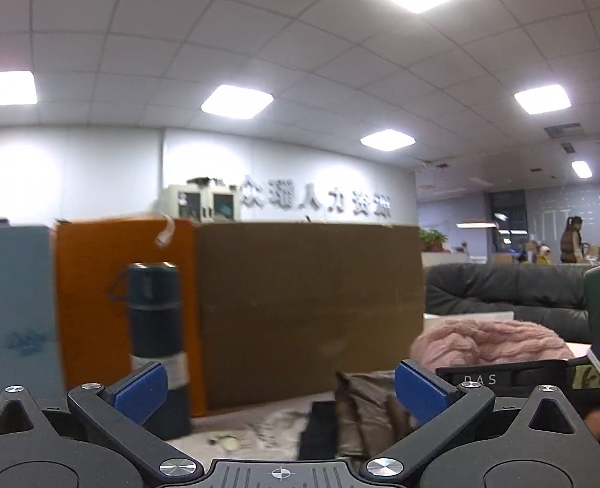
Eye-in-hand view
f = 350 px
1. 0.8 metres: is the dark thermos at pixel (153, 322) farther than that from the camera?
No
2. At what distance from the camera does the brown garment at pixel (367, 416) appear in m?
About 0.31 metres
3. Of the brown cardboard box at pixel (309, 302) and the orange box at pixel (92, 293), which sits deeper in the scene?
The brown cardboard box
